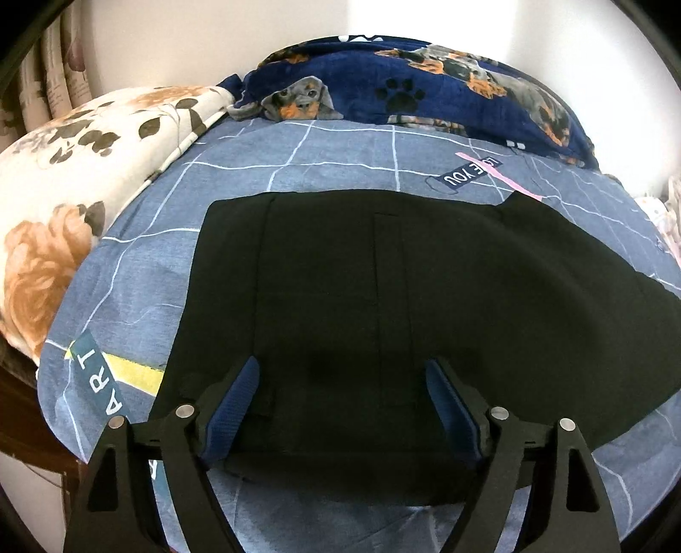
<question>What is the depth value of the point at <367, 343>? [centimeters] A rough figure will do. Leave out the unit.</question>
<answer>12</answer>
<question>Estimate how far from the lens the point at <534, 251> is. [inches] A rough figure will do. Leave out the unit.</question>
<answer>6</answer>
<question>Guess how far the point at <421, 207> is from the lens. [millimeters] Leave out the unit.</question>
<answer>172</answer>
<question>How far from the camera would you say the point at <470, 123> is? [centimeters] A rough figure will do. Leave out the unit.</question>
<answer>34</answer>
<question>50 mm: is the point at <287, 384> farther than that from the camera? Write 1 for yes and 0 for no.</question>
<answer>1</answer>
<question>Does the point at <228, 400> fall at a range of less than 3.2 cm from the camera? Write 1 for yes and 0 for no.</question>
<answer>0</answer>
